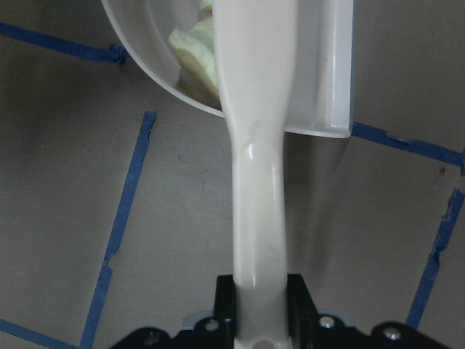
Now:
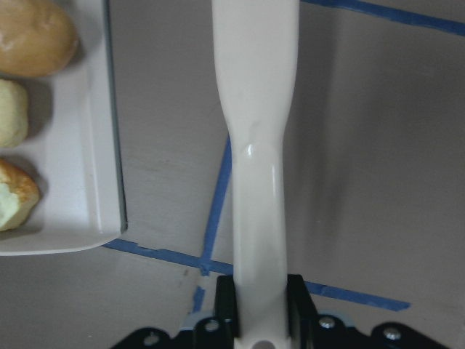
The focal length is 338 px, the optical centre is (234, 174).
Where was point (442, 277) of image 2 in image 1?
out of view
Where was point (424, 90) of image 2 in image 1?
out of view
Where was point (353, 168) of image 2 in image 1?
out of view
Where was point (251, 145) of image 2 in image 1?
moved
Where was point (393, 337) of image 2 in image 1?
on the gripper
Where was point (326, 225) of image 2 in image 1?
out of view
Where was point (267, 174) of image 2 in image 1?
moved
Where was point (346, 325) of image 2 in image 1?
on the gripper
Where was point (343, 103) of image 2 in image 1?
out of view
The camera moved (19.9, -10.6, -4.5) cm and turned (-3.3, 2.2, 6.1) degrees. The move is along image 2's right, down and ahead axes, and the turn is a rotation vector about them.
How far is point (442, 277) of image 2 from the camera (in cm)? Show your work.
Same point in image 1: out of view, so can't triangulate
Depth: about 30.4 cm
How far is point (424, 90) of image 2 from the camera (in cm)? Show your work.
Same point in image 1: out of view, so can't triangulate
Depth: about 28.5 cm
